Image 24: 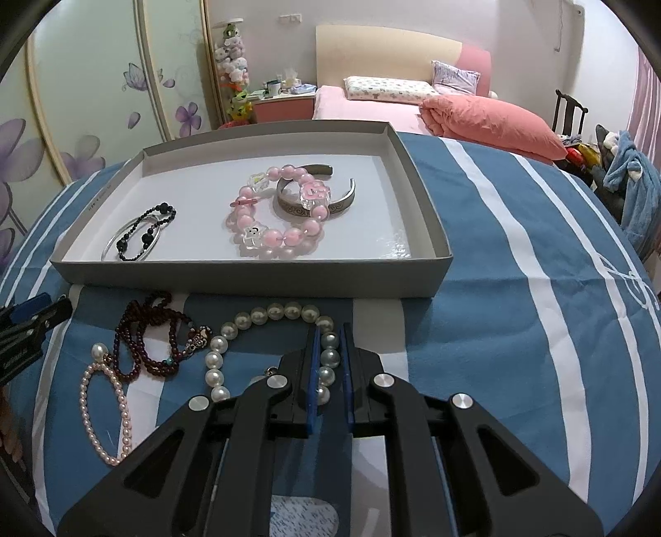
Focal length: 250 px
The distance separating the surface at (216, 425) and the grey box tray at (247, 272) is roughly 3.0 inches.
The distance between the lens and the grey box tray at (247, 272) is 4.8 inches.
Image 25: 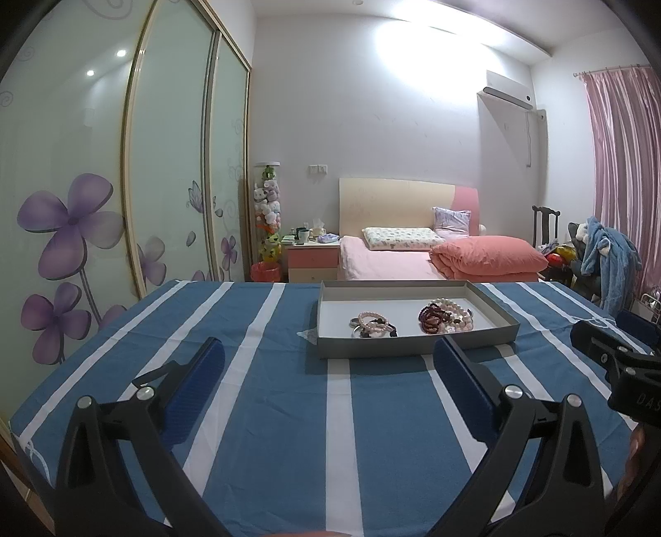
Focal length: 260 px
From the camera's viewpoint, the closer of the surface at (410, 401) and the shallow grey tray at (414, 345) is the surface at (410, 401).
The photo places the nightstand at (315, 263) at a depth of 85.6 inches.
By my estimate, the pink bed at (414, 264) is 66.4 inches from the camera.
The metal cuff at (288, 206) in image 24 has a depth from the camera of 7.4 inches.
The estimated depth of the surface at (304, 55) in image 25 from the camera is 74.1 inches.
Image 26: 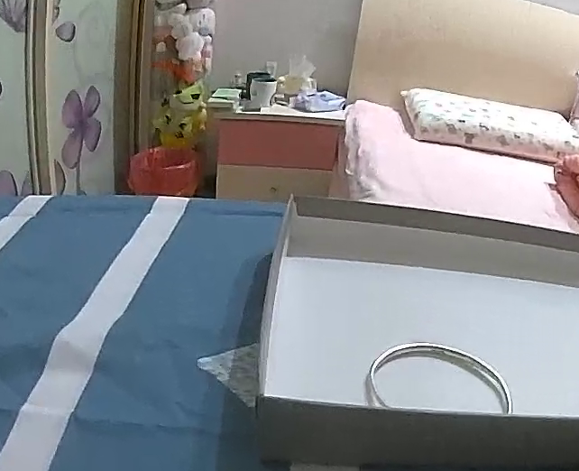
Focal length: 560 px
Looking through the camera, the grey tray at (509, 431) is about 7.6 inches away.
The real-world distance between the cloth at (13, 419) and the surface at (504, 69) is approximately 88.4 inches.
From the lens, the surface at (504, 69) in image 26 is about 82.5 inches away.
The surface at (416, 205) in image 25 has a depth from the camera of 90.8 inches.
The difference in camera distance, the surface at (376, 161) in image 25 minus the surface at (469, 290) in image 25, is 69.3 inches.
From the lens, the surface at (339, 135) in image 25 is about 85.6 inches away.
